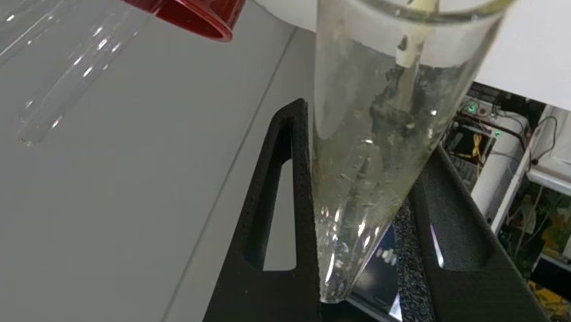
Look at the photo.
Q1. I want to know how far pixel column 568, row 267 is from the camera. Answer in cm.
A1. 247.6

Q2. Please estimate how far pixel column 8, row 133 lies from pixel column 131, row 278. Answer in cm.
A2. 21.2

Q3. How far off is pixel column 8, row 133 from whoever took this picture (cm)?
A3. 38.0

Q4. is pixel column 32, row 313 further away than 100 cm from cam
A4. No.

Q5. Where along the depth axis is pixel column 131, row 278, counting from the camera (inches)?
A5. 20.8

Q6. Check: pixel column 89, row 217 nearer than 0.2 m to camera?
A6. No.

